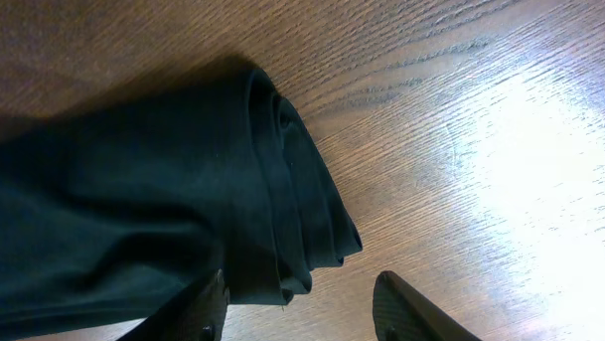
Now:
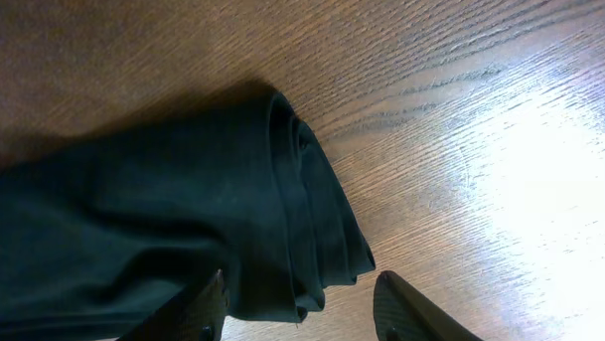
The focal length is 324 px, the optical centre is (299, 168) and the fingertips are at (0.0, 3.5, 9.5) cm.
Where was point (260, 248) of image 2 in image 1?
[244, 231]
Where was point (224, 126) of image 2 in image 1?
[201, 104]
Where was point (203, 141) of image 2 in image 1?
[180, 120]
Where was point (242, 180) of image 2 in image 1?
[223, 161]
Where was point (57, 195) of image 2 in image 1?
[28, 179]
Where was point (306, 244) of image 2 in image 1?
[291, 225]
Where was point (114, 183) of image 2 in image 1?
[90, 166]
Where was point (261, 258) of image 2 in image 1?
[246, 242]
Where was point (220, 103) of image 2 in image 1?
[197, 81]
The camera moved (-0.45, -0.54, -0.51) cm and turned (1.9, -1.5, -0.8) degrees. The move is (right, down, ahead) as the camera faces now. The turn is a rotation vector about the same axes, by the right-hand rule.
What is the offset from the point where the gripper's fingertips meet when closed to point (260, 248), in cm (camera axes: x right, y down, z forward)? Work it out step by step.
Match in image 1: (244, 231)
Lens distortion: small
Without the rotation = (244, 231) rotated by (-1.9, 1.5, 0.8) degrees = (251, 241)
Parallax in x = 251 − 260 = -9 px, too small to triangulate
Estimated depth ≈ 20.1 cm
Right of the camera = (x − centre x) × depth / focal length = (260 − 299) × 20.1 / 324 = -2.4 cm
Down from the camera = (y − centre y) × depth / focal length = (248 − 168) × 20.1 / 324 = 5.0 cm
From the fingertips = (right, down, depth) − fingertips = (-2.4, 5.0, 20.1) − (0.0, 3.5, 9.5) = (-2.4, 1.5, 10.6) cm
Is that point where the fingertips would close? no
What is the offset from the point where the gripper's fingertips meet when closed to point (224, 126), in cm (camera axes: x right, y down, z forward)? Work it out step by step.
Match in image 1: (201, 104)
Lens distortion: small
Without the rotation = (201, 104) rotated by (-1.9, 1.5, 0.8) degrees = (212, 114)
Parallax in x = 212 − 224 = -12 px
Pixels from centre = 212 − 299 = -87 px
Depth = (focal length × move right − pixels from centre × move ahead) / parallax = (324 × (-0.45) − (-87) × (-0.51)) / (-12) = (-145.8 − 44.37) / (-12) = -190.17 / (-12) = 15.8 cm
Right of the camera = (x − centre x) × depth / focal length = (224 − 299) × 15.8 / 324 = -3.7 cm
Down from the camera = (y − centre y) × depth / focal length = (126 − 168) × 15.8 / 324 = -2.0 cm
From the fingertips = (right, down, depth) − fingertips = (-3.7, -2.0, 15.8) − (0.0, 3.5, 9.5) = (-3.7, -5.5, 6.3) cm
Is that point where the fingertips would close? no
